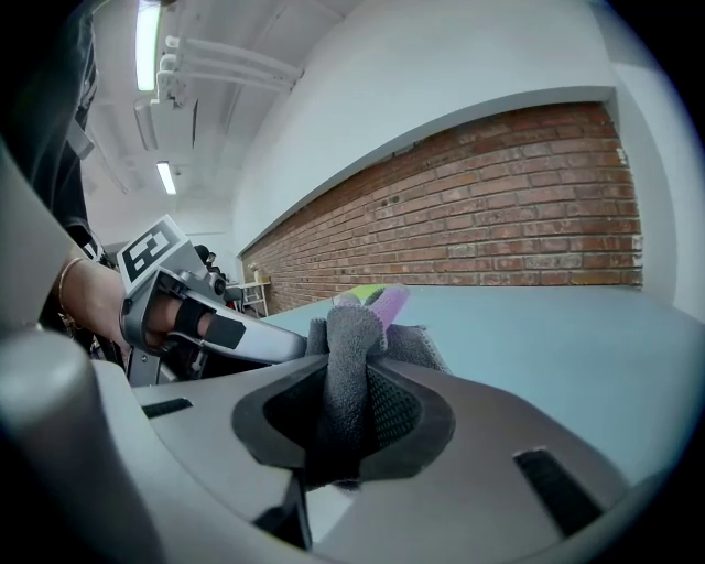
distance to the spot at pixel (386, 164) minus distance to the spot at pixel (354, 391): 71.5 centimetres
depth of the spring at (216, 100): can't see any spring
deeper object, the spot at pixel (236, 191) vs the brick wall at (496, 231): the spot at pixel (236, 191)
